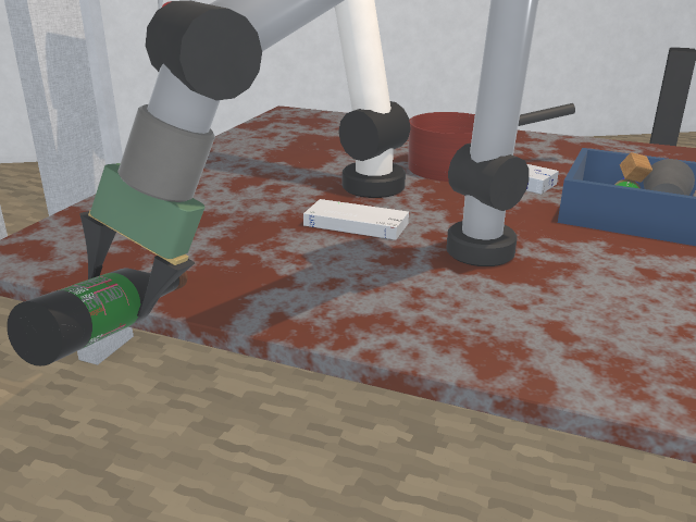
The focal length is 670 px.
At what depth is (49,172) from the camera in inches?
64.00

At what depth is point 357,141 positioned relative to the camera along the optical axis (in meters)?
1.193

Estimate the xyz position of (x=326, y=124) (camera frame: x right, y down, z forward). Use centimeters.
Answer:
(-5.3, -34.0, 167.5)

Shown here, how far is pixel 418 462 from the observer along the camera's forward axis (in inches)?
60.27

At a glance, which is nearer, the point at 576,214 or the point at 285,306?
the point at 285,306

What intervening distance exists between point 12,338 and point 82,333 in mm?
60

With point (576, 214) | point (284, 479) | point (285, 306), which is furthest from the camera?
point (284, 479)

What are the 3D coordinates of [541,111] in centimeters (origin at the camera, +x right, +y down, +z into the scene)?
(38.6, -29.9, 134.4)

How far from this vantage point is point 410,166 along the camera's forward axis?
1352 millimetres

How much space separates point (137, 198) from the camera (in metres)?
0.645

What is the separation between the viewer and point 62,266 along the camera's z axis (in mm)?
966

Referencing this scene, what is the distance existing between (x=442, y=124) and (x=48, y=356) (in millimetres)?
1013

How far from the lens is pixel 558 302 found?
2.888 ft

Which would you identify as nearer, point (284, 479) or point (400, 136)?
point (400, 136)

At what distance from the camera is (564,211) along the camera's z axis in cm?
110.8

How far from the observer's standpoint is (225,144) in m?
1.519

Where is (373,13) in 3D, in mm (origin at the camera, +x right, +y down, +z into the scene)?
(43, -420, 1141)

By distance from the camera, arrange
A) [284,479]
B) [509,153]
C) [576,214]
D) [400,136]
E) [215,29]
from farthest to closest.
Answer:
[284,479] → [400,136] → [576,214] → [509,153] → [215,29]

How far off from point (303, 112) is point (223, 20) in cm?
122.4

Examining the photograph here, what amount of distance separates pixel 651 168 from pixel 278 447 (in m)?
0.999

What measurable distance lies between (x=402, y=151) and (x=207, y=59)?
0.930 m

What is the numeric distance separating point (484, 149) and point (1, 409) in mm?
1413
